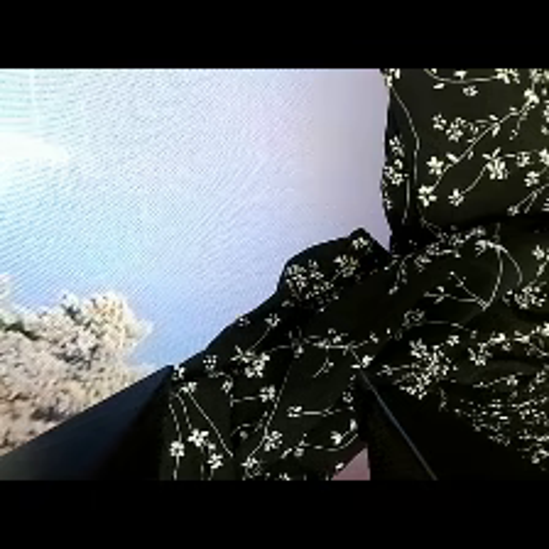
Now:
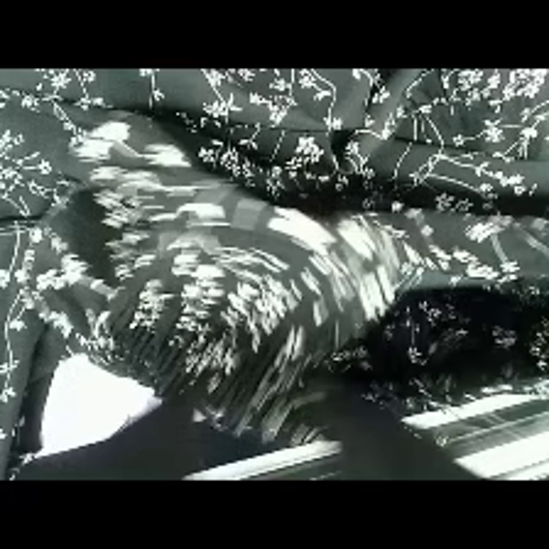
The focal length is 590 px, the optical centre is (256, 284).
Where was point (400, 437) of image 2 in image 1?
on the gripper
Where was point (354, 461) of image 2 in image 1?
on the gripper
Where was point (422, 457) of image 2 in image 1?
on the gripper
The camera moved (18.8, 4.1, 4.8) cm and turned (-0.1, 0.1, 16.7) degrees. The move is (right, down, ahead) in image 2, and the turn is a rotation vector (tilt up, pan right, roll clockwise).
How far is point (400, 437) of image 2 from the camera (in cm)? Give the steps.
Match in image 1: it moves with the camera, so can't triangulate
Estimated depth ≈ 12.0 cm
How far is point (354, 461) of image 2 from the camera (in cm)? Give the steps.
Match in image 1: it moves with the camera, so can't triangulate
Estimated depth ≈ 13.6 cm
